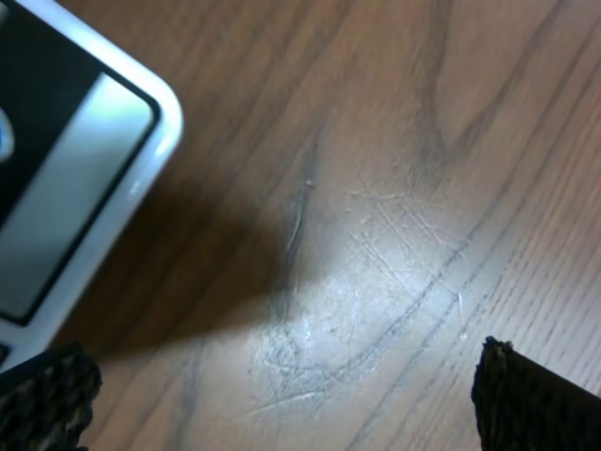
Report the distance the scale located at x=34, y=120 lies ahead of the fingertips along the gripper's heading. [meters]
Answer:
0.027 m
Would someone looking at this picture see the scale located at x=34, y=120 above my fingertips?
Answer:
yes
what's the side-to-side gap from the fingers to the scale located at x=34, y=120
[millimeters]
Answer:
left 60 mm
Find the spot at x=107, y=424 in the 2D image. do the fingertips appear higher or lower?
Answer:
higher
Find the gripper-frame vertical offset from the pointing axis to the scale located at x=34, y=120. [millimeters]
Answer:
up 52 mm
